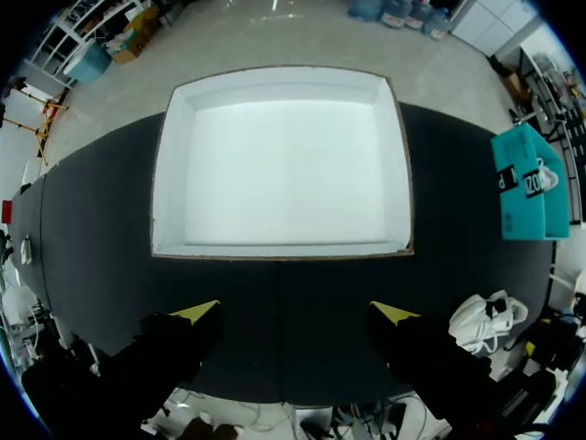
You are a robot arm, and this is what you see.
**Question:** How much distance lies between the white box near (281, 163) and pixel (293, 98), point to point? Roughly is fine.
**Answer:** 14 centimetres

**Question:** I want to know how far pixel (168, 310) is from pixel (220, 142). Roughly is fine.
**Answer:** 36 centimetres

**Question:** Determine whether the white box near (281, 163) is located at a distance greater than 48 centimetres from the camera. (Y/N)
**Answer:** N

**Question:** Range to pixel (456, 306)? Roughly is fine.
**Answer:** 33 centimetres

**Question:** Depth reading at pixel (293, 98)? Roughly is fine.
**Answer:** 35 centimetres

